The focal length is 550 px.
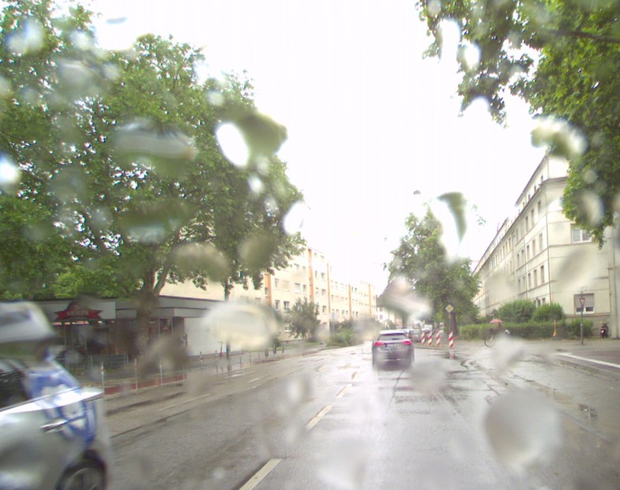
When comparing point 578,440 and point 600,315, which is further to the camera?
point 600,315

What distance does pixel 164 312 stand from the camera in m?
35.1

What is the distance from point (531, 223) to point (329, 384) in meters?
45.1

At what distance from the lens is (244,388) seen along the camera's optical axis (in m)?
15.5

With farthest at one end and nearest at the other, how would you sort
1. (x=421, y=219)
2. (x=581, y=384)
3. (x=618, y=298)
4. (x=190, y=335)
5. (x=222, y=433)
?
1. (x=421, y=219)
2. (x=190, y=335)
3. (x=618, y=298)
4. (x=581, y=384)
5. (x=222, y=433)

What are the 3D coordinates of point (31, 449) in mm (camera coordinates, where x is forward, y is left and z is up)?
(3539, 1685, -1259)

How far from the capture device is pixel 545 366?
705 inches

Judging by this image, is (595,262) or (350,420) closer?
(350,420)

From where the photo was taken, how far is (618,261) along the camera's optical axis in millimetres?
34599

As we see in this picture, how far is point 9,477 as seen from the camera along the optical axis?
333 centimetres

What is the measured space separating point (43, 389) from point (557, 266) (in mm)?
47219

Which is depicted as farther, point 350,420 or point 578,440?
point 350,420

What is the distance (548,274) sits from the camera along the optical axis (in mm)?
46562

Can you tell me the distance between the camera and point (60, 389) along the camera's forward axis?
4198 millimetres

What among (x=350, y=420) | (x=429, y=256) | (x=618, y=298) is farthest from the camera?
(x=429, y=256)

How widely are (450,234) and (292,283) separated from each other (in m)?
24.7

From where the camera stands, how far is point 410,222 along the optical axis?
6576 centimetres

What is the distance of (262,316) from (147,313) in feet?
105

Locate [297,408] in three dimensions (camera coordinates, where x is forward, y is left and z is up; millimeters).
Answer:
(10914, 203, -3259)

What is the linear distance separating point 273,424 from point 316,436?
136cm

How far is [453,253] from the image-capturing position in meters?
62.1

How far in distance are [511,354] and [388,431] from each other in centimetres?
1841

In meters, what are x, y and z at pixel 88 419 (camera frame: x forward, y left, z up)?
(4.20, 1.60, -1.29)
